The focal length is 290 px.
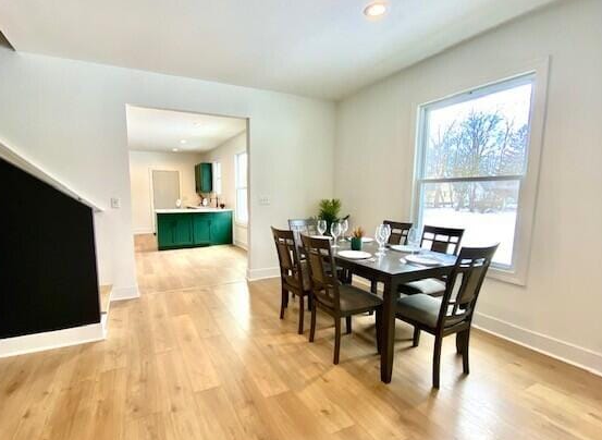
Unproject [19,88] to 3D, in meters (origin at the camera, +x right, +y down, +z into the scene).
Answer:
(-2.82, -1.31, 2.73)

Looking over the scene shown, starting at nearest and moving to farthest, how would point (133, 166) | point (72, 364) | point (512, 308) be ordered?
point (72, 364)
point (512, 308)
point (133, 166)

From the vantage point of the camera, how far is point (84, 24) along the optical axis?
90.7 inches

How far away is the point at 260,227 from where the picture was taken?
13.8ft

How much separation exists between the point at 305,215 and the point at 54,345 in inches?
130

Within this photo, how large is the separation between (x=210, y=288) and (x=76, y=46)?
2966 millimetres

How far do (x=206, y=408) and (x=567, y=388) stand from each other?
2.32 meters

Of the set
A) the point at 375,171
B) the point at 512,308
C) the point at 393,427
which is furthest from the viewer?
the point at 375,171

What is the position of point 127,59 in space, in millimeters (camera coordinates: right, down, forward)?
(-1835, -1696, 2941)

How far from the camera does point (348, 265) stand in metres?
2.26

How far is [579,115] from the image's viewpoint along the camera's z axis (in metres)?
2.20

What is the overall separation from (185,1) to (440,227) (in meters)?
3.01

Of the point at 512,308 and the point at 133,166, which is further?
the point at 133,166

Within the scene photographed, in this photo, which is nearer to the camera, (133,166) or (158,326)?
(158,326)

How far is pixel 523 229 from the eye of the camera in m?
2.52

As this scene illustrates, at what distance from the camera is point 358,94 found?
4149 mm

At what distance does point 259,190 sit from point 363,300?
2412mm

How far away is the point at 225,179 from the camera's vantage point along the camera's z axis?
296 inches

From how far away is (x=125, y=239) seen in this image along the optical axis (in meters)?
3.31

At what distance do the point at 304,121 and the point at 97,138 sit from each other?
2724 millimetres

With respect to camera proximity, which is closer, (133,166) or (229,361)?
(229,361)

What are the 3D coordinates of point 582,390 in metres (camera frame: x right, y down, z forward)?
(1.81, 1.10, 1.97)

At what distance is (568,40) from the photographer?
87.8 inches
